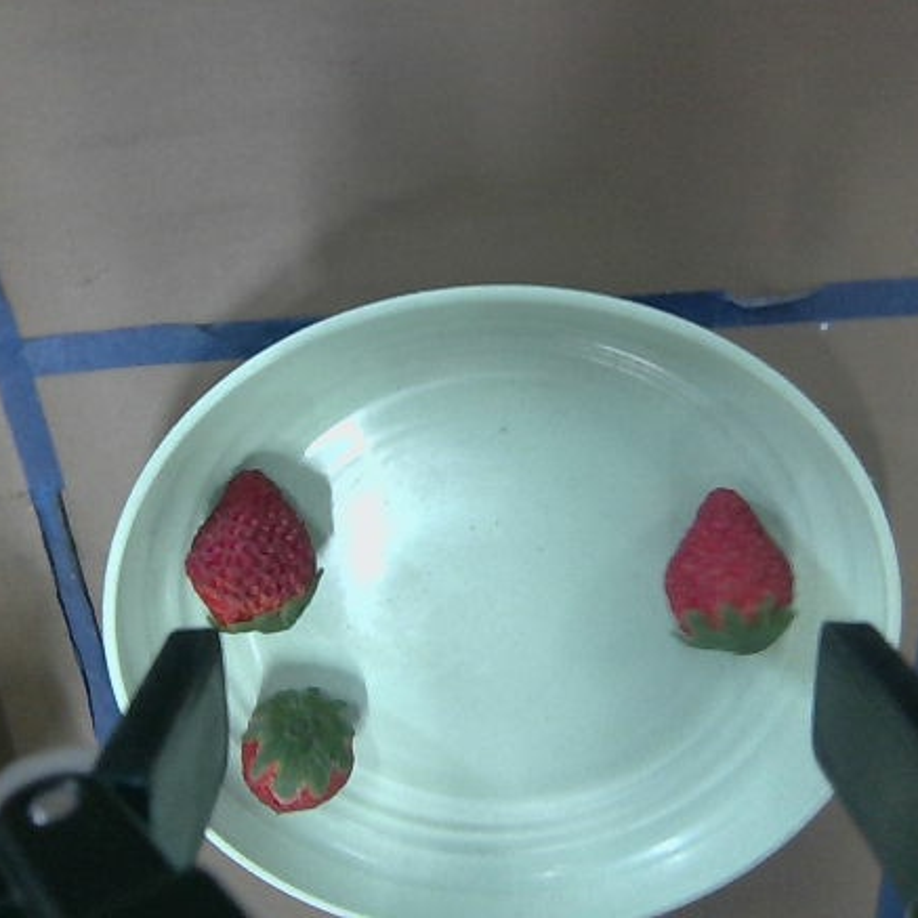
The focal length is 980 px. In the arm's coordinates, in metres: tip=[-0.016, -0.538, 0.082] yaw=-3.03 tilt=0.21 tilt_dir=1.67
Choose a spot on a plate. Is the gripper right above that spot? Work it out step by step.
Plate: pixel (498, 456)
Going straight down, the gripper lands at: (502, 430)
Error right in the picture ≈ -0.001 m
Error up in the picture ≈ -0.007 m
Picture right, in the arm's axes = (cos(yaw), sin(yaw)) = (cos(-3.03), sin(-3.03)) = (-0.994, -0.111)
Picture up, in the arm's axes = (-sin(yaw), cos(yaw)) = (0.111, -0.994)
Move = error right · picture right + error up · picture up = -0.001 · (-0.994, -0.111) + (-0.007) · (0.111, -0.994) = (0.000, 0.007) m
New position = tip + move = (-0.016, -0.538) + (0.000, 0.007) = (-0.016, -0.531) m
Distance to move = √(0.000² + 0.007²) = 0.007 m
Lined up (within 0.02 m)? 0.007 < 0.02, so yes
